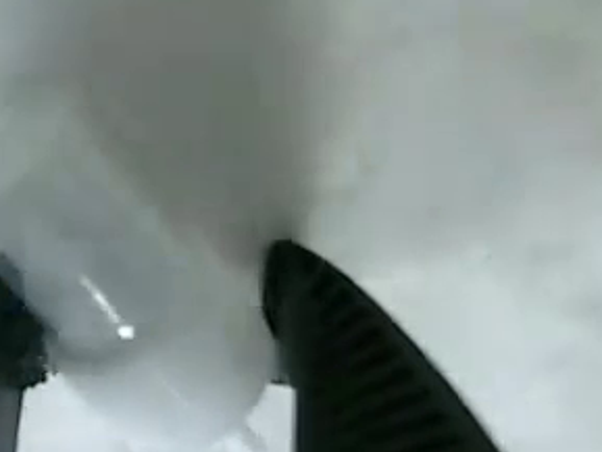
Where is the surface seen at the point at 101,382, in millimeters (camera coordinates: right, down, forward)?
(-27, 21, 126)

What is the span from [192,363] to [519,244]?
0.177 feet

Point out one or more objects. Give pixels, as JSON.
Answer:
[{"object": "small clear cylinder", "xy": [96, 280]}]

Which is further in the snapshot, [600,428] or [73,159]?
[600,428]

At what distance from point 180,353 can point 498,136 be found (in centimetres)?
5.4

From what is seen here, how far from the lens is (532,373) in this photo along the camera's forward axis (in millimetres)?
162

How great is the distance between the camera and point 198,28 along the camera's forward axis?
120mm

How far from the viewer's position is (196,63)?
123mm

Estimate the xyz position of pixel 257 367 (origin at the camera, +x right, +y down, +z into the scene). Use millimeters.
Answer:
(-6, 20, 133)

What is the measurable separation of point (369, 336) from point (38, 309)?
4.3cm

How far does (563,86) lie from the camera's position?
13.5 centimetres

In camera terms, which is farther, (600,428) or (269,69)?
(600,428)

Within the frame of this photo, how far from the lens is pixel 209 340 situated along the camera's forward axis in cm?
12.8

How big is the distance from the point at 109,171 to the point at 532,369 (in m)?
0.079

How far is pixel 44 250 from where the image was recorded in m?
0.121

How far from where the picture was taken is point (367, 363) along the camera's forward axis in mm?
113

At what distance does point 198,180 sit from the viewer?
5.21 inches
